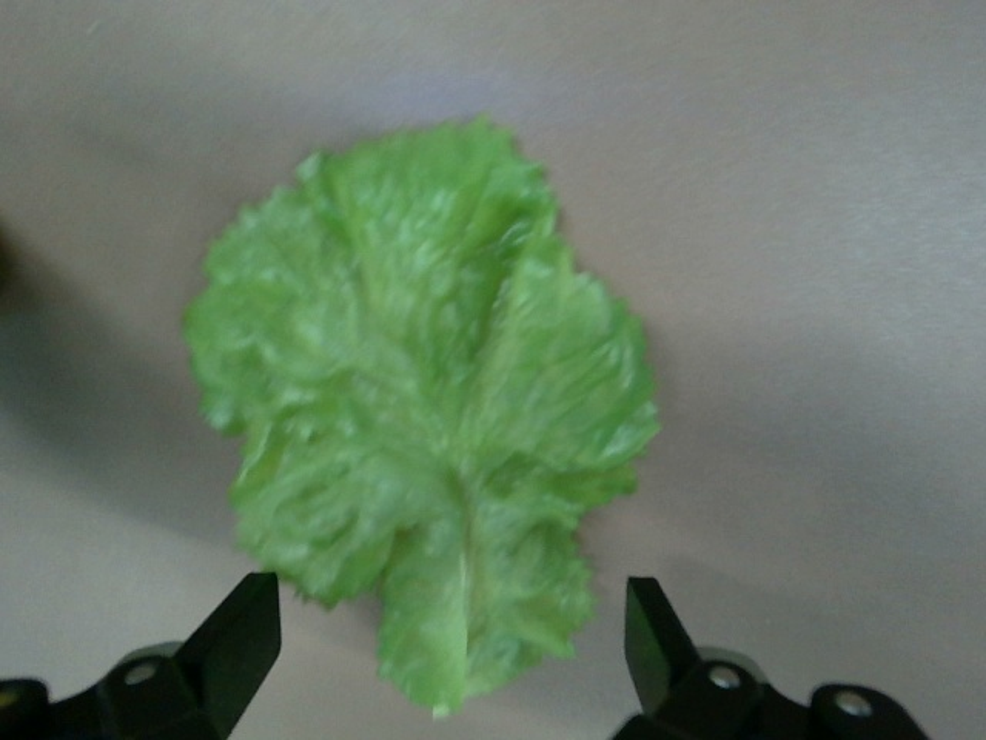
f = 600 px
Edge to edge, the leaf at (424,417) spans 11.0 centimeters.
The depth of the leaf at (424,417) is 15.2 centimeters.
